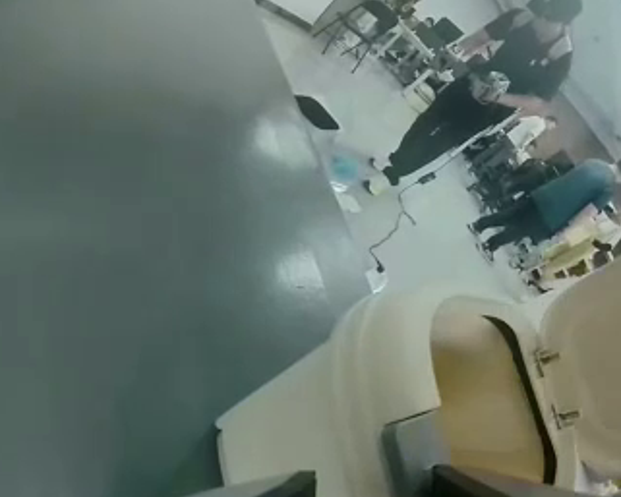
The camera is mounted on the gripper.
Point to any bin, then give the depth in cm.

<380, 403>, 11.0 centimeters

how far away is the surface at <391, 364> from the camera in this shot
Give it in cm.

Roughly 11.9 centimeters from the viewpoint.

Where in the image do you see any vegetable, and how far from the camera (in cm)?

I can't tell, because I don't see any vegetable.

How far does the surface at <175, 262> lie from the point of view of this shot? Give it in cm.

Depth: 52.7 centimeters.

